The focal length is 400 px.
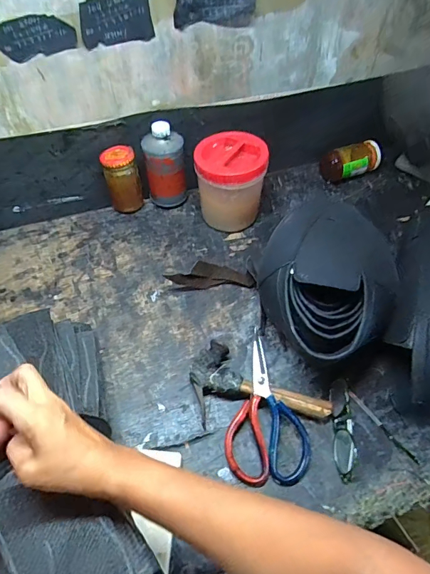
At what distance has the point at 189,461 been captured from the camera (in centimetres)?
50.8

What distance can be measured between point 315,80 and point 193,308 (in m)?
0.483

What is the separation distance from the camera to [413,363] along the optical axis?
48.6 centimetres

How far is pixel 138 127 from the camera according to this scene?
2.381 ft

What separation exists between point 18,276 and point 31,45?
35.7 cm

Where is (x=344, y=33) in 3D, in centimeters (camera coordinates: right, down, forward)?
(22.3, -43.6, 68.5)

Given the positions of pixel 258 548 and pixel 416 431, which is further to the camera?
pixel 416 431

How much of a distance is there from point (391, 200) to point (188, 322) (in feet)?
1.584

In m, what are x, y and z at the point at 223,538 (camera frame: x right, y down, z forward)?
(0.006, 0.192, 0.305)

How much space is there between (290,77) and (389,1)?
0.617 feet

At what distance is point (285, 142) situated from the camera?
2.677ft

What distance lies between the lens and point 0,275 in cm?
68.4

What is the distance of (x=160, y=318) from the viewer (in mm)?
634

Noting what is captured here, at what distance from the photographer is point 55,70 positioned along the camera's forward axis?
609 millimetres

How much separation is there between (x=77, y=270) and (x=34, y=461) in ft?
1.361

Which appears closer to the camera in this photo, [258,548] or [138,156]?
[258,548]

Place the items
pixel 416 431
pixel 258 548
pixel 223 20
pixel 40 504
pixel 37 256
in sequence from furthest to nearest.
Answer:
pixel 37 256
pixel 223 20
pixel 416 431
pixel 40 504
pixel 258 548

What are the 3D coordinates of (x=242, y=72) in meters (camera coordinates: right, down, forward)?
(0.048, -0.375, 0.696)

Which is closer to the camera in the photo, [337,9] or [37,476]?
[37,476]

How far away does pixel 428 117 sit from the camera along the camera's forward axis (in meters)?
0.715

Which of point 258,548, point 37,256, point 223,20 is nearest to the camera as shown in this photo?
point 258,548

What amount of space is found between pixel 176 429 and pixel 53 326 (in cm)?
21.3

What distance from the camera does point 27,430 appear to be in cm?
32.5
